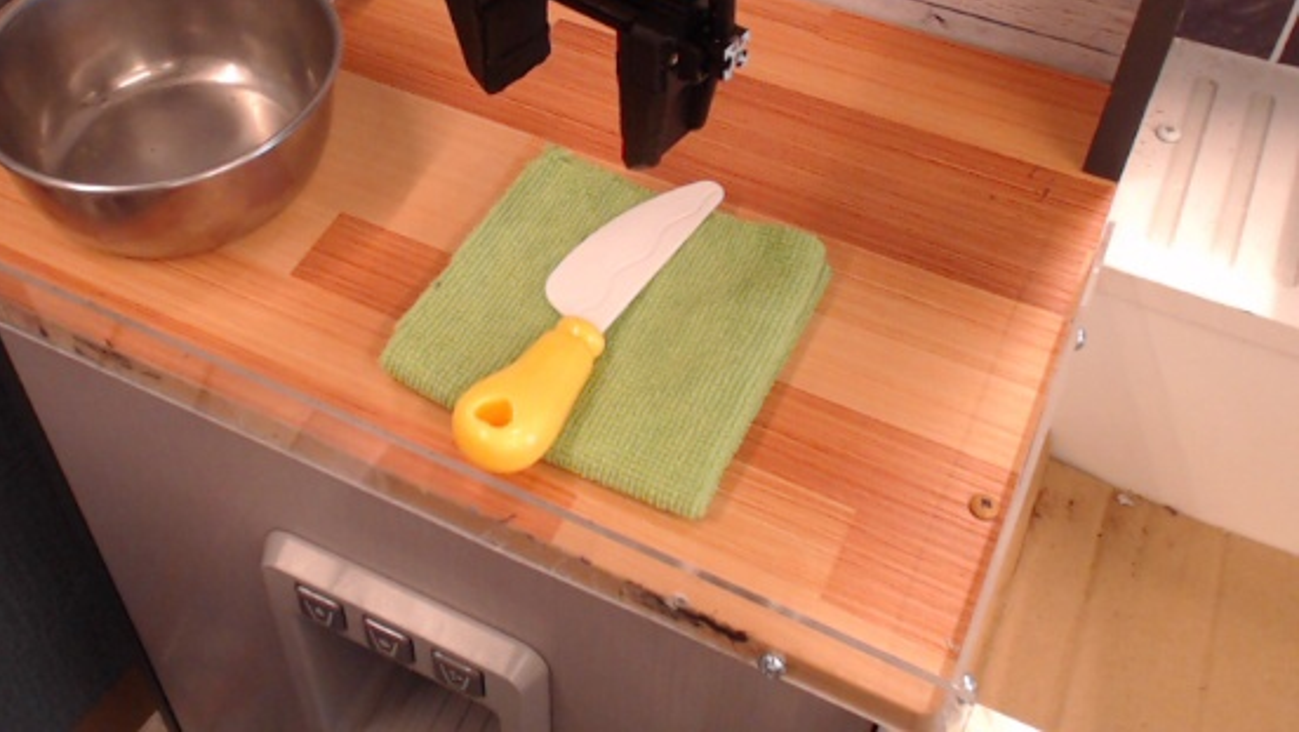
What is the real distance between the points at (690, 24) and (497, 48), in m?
0.07
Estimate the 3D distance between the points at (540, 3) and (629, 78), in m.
0.06
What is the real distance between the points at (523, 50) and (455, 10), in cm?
2.7
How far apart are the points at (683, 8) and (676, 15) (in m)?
0.003
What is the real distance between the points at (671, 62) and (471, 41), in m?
0.07
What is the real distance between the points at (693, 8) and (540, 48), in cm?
8.4
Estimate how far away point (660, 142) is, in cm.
36.4
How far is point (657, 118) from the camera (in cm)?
35.7
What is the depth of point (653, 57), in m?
0.34
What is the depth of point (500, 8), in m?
0.39
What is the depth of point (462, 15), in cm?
39.1
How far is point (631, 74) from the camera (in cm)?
35.3
